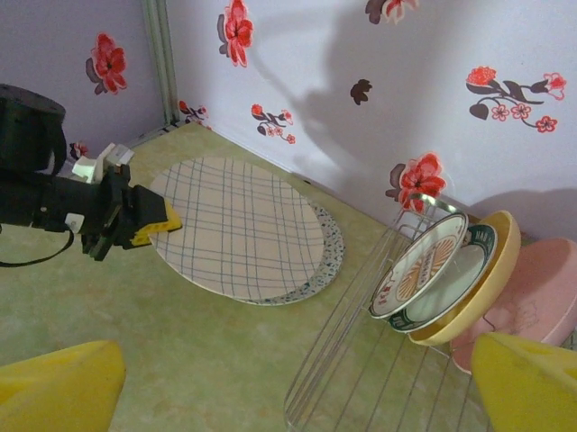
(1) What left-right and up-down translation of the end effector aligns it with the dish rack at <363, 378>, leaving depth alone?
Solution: 92 mm to the right, 306 mm down.
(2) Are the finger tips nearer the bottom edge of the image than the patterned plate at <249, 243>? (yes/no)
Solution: Yes.
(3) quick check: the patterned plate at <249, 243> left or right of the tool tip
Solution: Left.
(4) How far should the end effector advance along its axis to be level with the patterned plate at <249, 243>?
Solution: 345 mm.
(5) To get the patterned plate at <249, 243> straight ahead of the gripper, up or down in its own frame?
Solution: Down.
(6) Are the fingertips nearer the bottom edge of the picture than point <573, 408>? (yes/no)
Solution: No.
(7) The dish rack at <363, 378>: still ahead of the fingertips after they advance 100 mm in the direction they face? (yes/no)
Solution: Yes.
